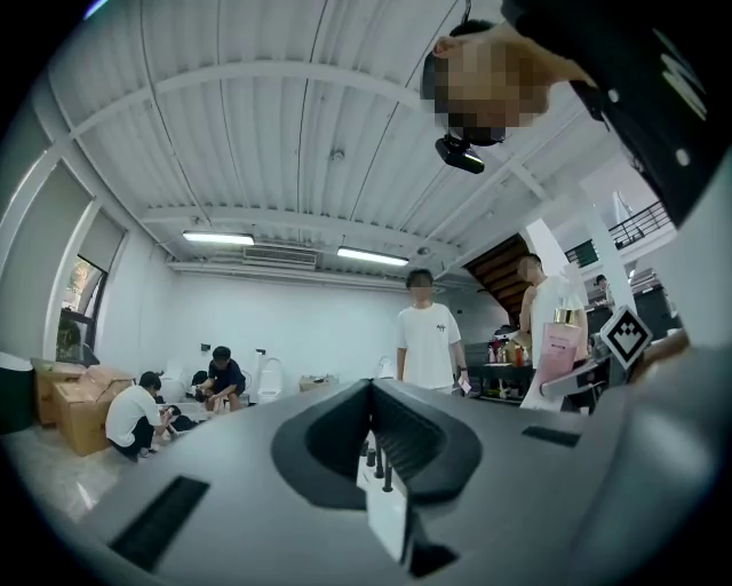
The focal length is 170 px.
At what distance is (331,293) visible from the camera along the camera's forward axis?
3.56 metres

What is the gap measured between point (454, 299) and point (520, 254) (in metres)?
2.28

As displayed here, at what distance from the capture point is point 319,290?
3.50 meters

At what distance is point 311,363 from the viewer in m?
3.03

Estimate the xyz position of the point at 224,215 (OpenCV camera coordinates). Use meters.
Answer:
(-1.827, -1.017, 1.752)

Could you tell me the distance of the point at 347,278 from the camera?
10.997ft

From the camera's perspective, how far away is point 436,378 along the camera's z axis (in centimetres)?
117.1

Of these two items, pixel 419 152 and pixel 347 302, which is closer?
pixel 419 152

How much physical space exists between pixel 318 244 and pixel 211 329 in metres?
2.60

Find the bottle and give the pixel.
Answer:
[559,342]

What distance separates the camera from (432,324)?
1.27m

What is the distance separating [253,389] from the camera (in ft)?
8.17

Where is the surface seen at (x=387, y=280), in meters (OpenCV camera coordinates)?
(0.437, -0.285, 3.635)

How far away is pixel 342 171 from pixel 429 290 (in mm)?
1468

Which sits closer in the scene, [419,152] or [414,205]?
[419,152]

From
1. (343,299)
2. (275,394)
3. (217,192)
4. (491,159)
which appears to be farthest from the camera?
(343,299)

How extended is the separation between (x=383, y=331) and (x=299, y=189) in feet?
9.84

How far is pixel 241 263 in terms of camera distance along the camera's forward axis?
2.76m
